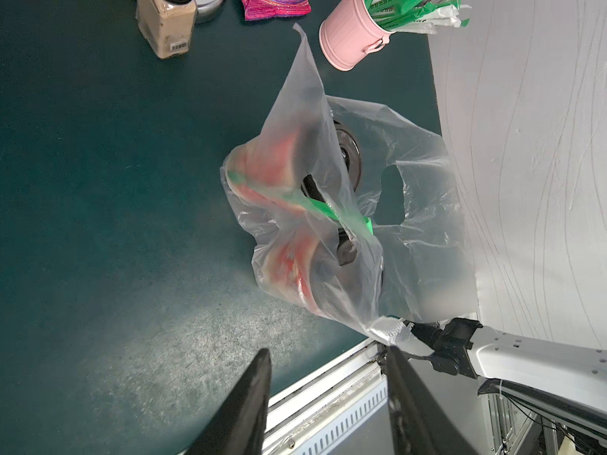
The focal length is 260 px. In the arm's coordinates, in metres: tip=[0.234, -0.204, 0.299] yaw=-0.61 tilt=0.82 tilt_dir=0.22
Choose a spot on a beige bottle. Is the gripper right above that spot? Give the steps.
Beige bottle: at (166, 18)
Spot straight below the gripper: (196, 284)
Error right in the image ≈ -0.051 m
Error up in the image ≈ 0.262 m
Image right, in the arm's axes = (cos(yaw), sin(yaw)) = (cos(-0.61), sin(-0.61)) = (0.820, -0.573)
Image up, in the arm's axes = (-sin(yaw), cos(yaw)) = (0.573, 0.820)
Move = error right × image right + error up × image up = -0.051 × (0.820, -0.573) + 0.262 × (0.573, 0.820) = (0.108, 0.244) m
New position = tip + move = (0.234, -0.204) + (0.108, 0.244) = (0.342, 0.040) m
Distance to move = √(0.108² + 0.244²) = 0.267 m
Lined up (within 0.02 m)? 0.267 ≥ 0.02, so no
